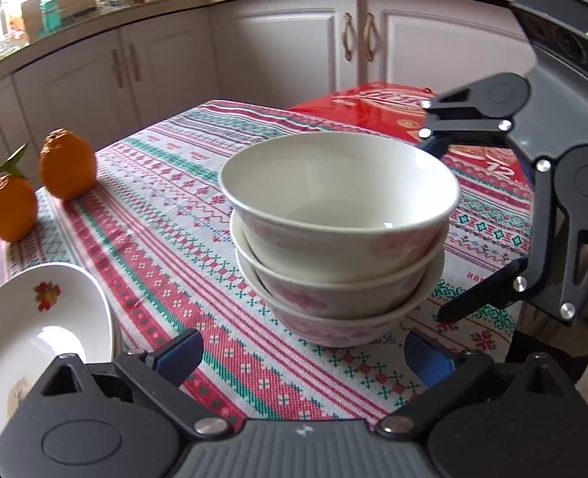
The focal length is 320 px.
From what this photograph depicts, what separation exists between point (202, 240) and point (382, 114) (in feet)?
1.26

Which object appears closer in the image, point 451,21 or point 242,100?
point 451,21

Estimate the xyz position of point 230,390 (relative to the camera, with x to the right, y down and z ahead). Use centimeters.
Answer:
(-3.6, 8.2, 15.8)

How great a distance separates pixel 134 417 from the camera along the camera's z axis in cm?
5.3

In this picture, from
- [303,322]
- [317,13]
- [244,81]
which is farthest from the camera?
[244,81]

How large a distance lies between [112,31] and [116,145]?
2.086 feet

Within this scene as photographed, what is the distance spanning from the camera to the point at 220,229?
0.27 metres

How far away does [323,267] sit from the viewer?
4.40 inches

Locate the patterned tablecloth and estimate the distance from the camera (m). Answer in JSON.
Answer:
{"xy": [172, 209], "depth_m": 0.295}

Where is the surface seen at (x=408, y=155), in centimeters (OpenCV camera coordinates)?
(6.4, -4.7, 16.7)

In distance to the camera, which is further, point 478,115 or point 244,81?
point 244,81

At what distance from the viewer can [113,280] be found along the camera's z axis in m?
0.23

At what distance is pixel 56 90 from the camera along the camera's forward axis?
680mm

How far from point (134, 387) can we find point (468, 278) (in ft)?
0.70

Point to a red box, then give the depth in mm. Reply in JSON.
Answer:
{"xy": [375, 103], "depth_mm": 533}

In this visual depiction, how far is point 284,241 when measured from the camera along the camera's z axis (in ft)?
0.36

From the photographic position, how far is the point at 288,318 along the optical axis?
5.46 inches

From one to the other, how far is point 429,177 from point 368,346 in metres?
0.10

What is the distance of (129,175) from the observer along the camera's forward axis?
0.37m
